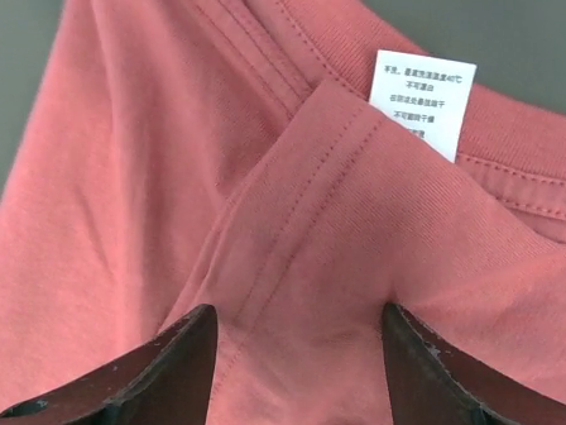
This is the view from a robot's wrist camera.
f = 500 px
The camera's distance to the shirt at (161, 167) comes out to 155mm.
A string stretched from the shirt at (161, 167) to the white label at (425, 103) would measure 80mm.
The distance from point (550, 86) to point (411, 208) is 50mm.
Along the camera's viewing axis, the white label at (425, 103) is 135mm out.
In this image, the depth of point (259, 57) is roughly 144mm.
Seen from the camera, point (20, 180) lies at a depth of 169mm.
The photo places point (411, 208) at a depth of 133mm.
